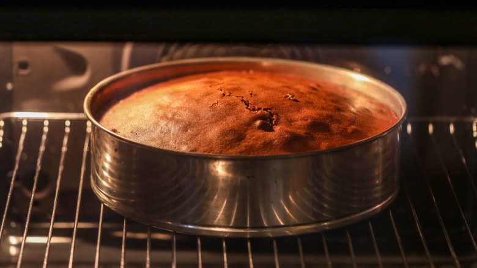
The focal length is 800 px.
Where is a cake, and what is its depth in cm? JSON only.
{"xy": [246, 114], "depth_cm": 67.0}
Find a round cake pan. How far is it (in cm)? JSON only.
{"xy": [243, 177], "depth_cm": 61.0}
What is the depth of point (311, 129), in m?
0.665
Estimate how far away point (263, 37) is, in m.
0.497
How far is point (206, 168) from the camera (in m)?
0.609
